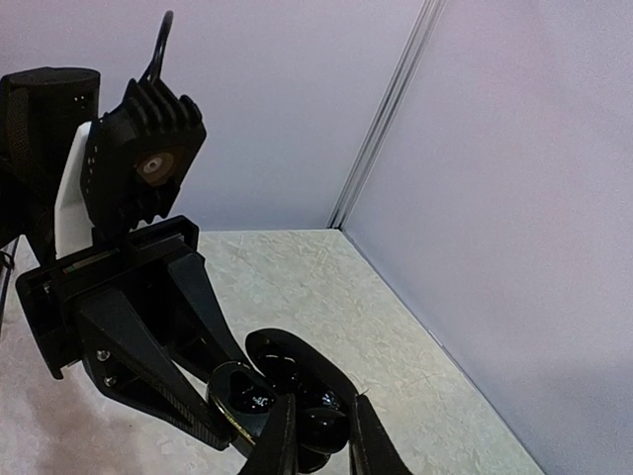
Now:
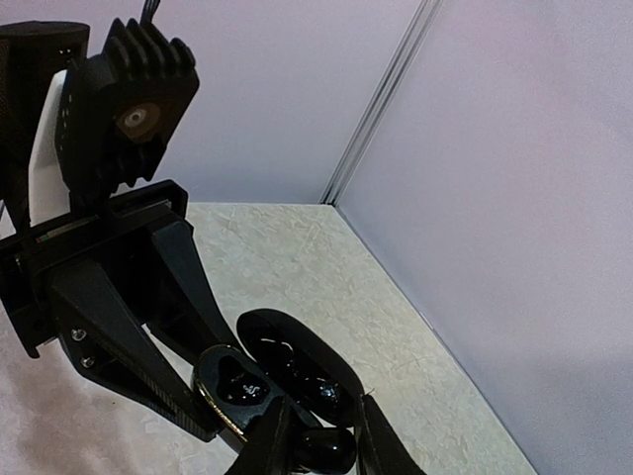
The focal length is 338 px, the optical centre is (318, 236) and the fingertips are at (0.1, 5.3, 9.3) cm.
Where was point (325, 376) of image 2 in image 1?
[324, 387]
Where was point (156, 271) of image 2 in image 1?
[169, 299]
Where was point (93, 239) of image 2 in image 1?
[111, 272]
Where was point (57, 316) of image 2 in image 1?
[83, 338]
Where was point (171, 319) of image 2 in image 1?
[186, 343]
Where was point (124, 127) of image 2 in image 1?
[143, 173]
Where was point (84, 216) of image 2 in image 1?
[106, 249]
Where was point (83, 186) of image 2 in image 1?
[108, 224]
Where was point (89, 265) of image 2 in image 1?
[112, 293]
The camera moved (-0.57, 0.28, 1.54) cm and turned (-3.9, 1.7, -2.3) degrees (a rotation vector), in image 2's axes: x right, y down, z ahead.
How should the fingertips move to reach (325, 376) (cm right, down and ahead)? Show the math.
In image 1: (324, 387)
Lens distortion: small
Without the rotation = (324, 387) rotated by (3.9, -1.7, 2.3) degrees = (308, 360)
Disparity in x = 308 - 325 = -17 px
Pixels from centre = 308 - 318 = -10 px
Depth = (focal length × move right - pixels from centre × move ahead) / disparity = (338 × (-0.57) - (-10) × 1.54) / (-17) = (-192.66 - (-15.4)) / (-17) = -177.26 / (-17) = 10.4 cm
Right of the camera ≈ 0.2 cm
Down from the camera ≈ 4.6 cm
From the fingertips = (right, down, depth) - fingertips = (0.2, 4.6, 10.4) - (0.1, 5.3, 9.3) = (0.1, -0.7, 1.1) cm
Would the fingertips close on that exact spot? maybe
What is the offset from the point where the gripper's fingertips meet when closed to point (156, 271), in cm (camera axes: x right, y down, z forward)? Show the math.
In image 1: (169, 299)
Lens distortion: too large to triangulate
Depth ≈ 13.2 cm
Right of the camera ≈ -6.9 cm
Down from the camera ≈ 1.5 cm
From the fingertips = (right, down, depth) - fingertips = (-6.9, 1.5, 13.2) - (0.1, 5.3, 9.3) = (-7.0, -3.8, 3.9) cm
Would the fingertips close on that exact spot? no
